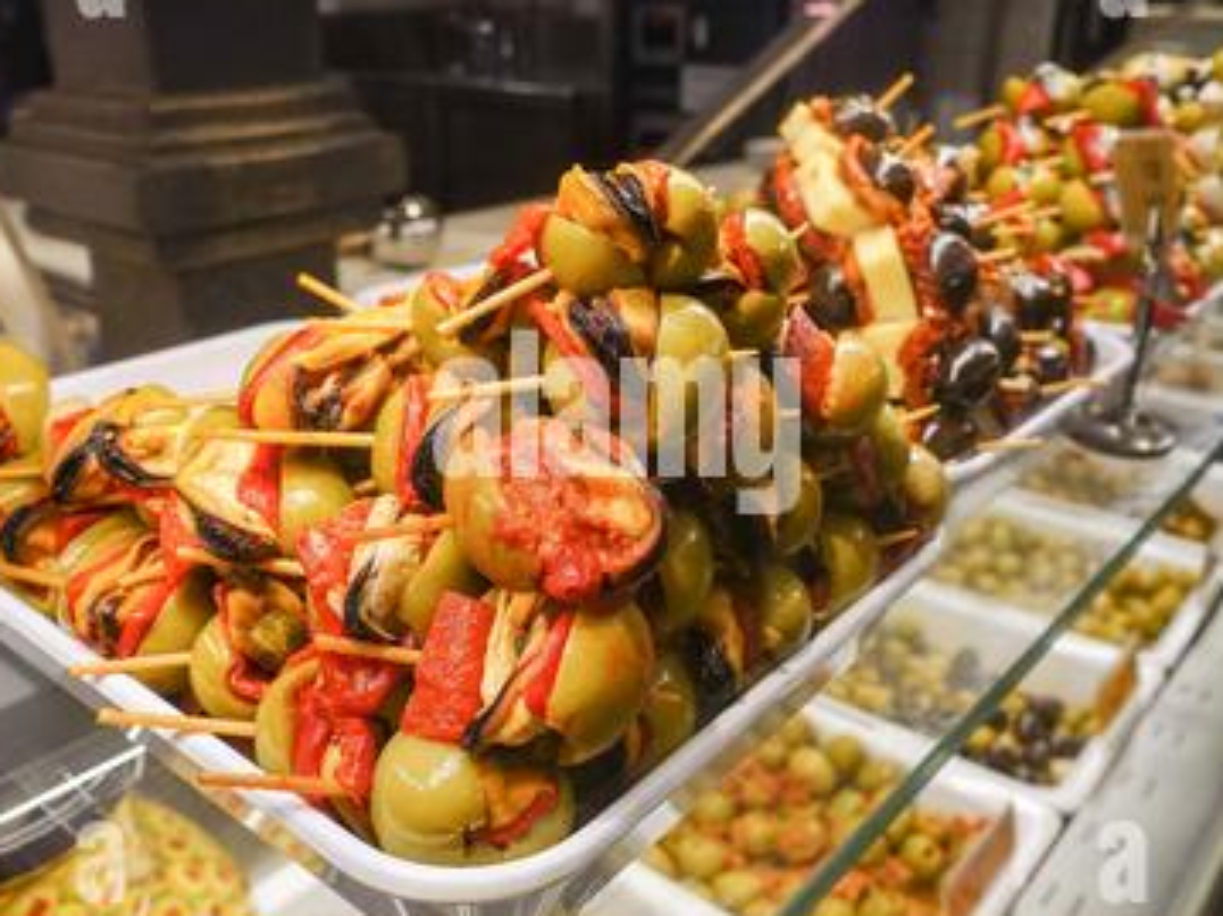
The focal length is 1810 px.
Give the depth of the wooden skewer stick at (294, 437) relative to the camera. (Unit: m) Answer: 0.325
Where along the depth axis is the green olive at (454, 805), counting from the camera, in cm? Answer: 28.7
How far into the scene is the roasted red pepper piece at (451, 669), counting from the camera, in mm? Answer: 293
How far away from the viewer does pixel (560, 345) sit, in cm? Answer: 30.8
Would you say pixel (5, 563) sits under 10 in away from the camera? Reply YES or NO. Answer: NO
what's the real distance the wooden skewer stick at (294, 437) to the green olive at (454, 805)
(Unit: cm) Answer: 7.7
